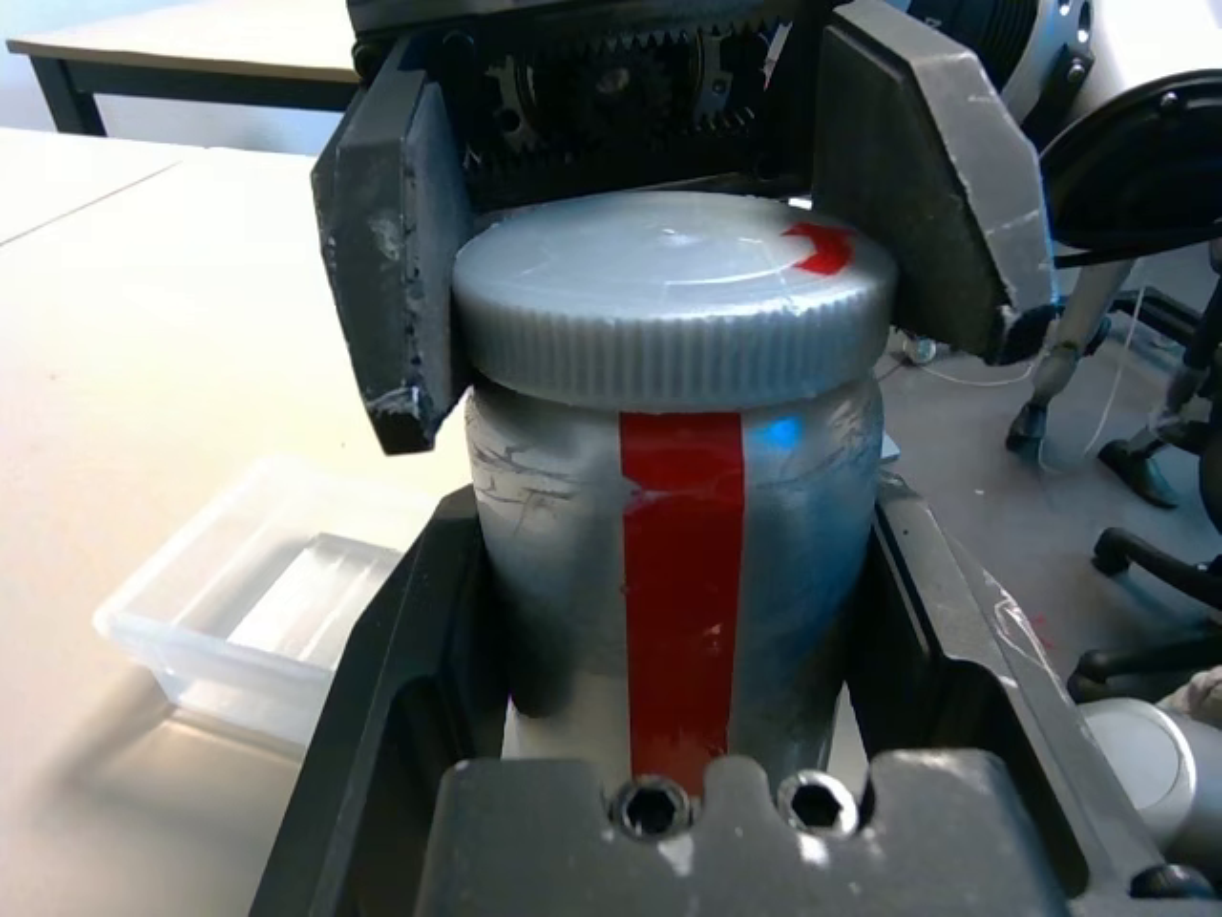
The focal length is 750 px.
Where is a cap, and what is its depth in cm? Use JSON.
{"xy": [638, 300], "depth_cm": 8.0}
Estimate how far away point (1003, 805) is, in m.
0.065
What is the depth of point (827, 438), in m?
0.087
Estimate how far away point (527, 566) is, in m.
0.096
